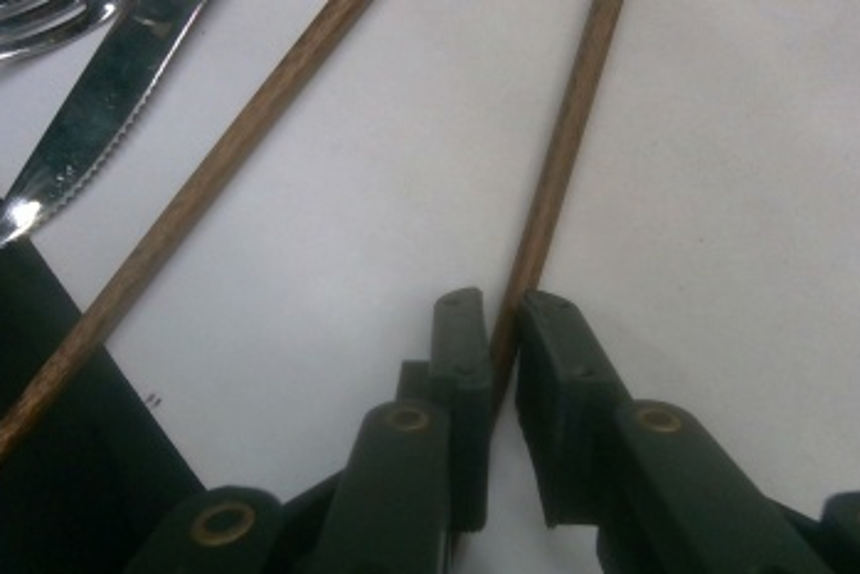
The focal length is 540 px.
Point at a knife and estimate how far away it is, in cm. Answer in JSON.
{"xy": [107, 97], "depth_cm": 11.8}
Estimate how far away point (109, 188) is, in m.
0.116
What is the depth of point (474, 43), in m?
0.122
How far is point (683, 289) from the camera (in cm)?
11.5
